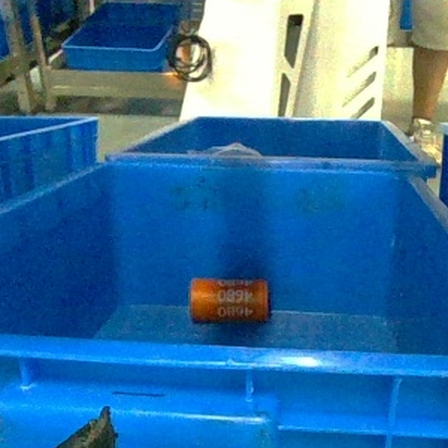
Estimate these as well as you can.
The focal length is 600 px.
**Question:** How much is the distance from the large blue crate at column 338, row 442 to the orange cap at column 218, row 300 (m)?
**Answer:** My estimate is 0.382 m.

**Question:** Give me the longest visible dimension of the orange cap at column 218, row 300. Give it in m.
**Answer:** My estimate is 0.077 m.

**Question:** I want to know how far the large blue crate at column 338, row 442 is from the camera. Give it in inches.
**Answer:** About 9.0 in.

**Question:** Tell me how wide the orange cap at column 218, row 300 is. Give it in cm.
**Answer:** 4.2 cm, roughly.

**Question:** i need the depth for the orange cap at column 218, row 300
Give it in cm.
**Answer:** Somewhere near 59.6 cm.

